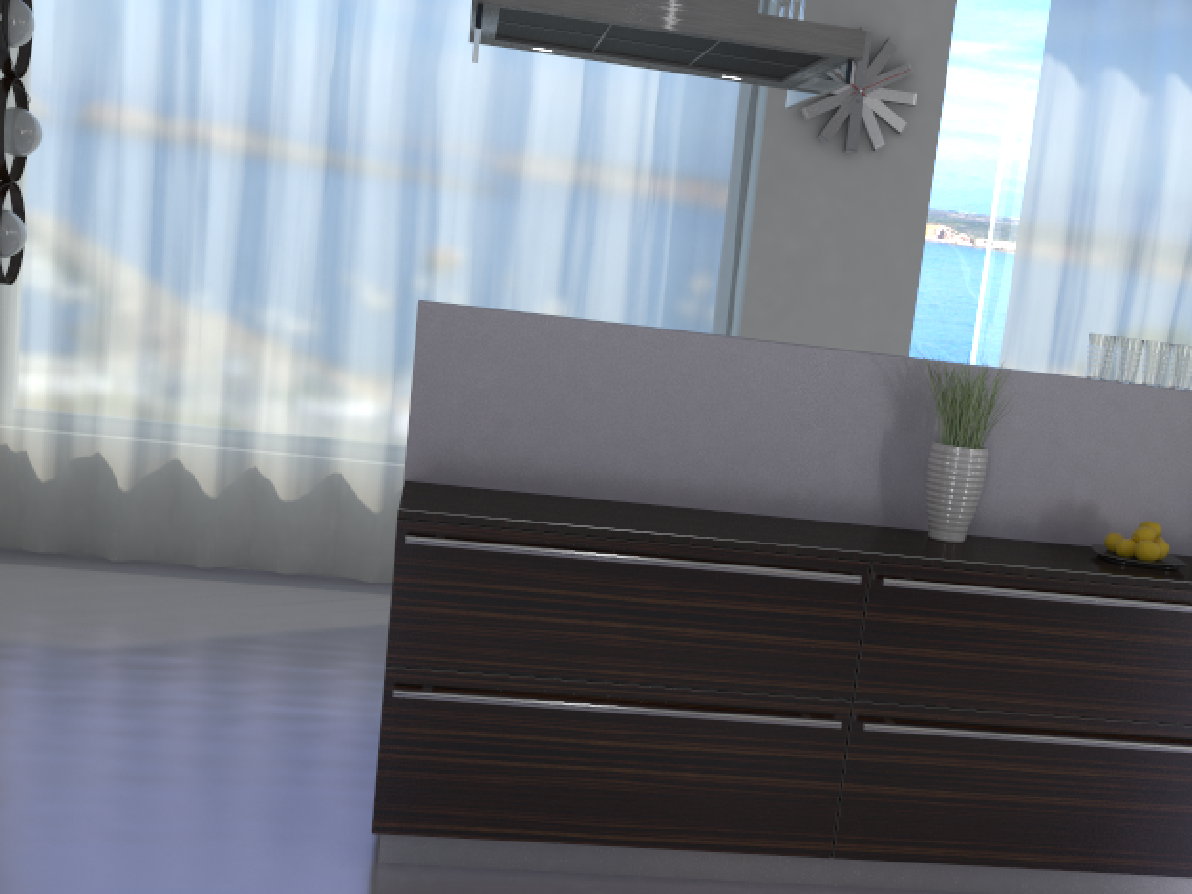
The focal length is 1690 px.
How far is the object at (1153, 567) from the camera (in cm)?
441.1
